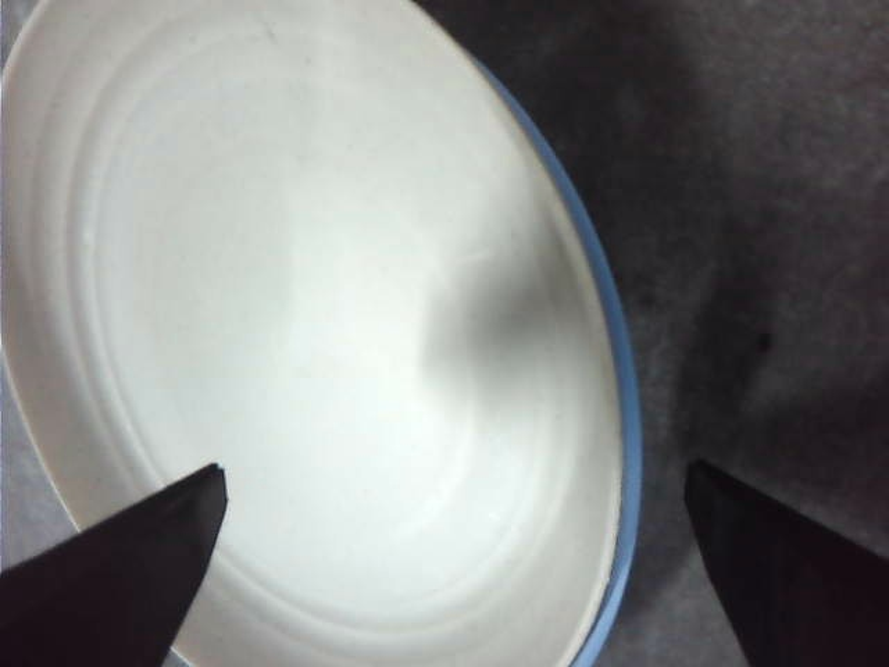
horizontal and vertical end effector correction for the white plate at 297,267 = Left 1.7 in, up 1.0 in.
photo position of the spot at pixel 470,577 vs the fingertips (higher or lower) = Lower.
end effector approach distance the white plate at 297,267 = 2.4 in.
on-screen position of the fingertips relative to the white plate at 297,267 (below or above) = Below.
